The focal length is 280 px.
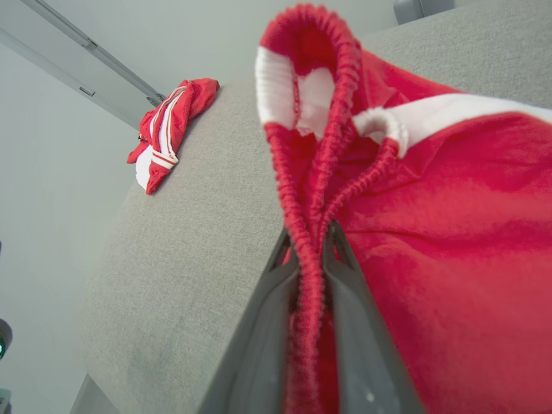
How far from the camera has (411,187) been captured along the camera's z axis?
0.140 metres

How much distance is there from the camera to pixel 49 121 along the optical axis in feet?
2.588

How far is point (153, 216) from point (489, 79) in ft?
1.361

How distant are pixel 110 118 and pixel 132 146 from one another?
0.322ft

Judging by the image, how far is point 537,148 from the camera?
11.4 cm

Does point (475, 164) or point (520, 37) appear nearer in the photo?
point (475, 164)

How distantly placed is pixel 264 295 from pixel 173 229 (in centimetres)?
32.2

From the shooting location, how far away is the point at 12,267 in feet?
2.525

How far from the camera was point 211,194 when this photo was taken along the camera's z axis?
0.345m

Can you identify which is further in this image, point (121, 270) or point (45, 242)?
point (45, 242)

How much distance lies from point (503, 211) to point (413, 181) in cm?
4.2

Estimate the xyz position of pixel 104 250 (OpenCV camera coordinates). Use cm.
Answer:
(-28.9, 7.5, 50.1)

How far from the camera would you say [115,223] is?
0.521 metres

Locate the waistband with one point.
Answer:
[306,190]

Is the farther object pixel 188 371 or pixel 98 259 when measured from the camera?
pixel 98 259

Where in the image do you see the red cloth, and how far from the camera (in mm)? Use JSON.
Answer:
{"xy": [479, 218], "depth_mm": 125}

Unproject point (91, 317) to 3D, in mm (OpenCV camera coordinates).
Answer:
(-270, 163, 434)

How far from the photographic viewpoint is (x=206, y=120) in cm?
45.7

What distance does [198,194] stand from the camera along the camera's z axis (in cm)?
36.4
